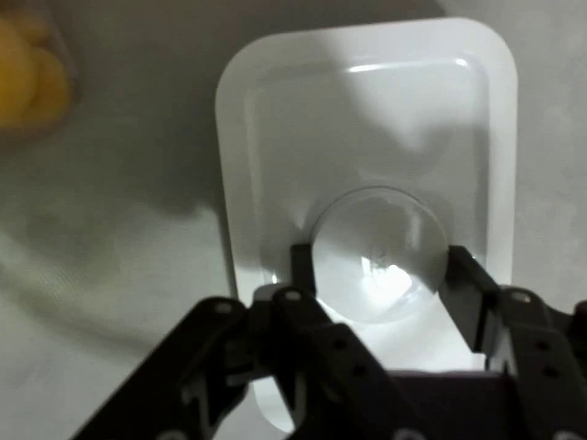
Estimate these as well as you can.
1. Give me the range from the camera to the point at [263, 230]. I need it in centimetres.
16.3 cm
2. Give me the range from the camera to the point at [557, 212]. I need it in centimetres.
21.5 cm
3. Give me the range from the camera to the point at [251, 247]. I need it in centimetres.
16.5 cm
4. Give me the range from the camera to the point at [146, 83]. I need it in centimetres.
17.7 cm
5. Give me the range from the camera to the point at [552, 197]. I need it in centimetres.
21.2 cm
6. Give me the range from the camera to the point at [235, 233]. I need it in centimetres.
16.3 cm
